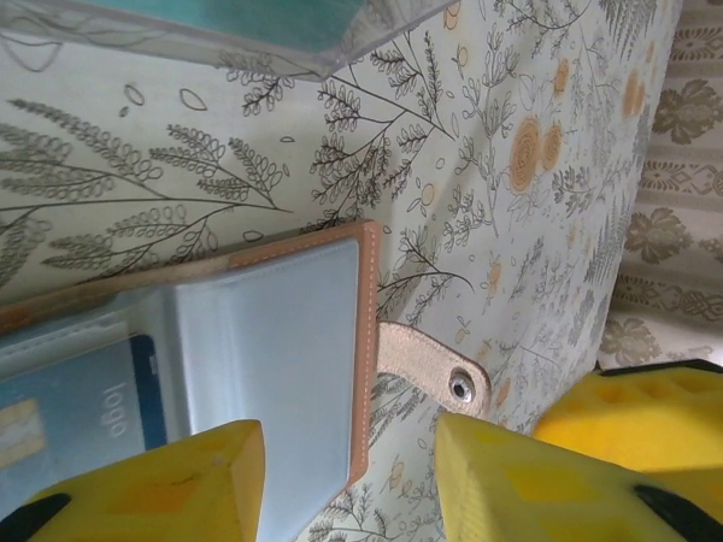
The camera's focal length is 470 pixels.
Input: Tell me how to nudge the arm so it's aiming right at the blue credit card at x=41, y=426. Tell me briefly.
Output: Shift 2.2in to the left and 0.4in up.
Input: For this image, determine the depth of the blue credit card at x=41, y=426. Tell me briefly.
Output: Roughly 3.3in from the viewpoint.
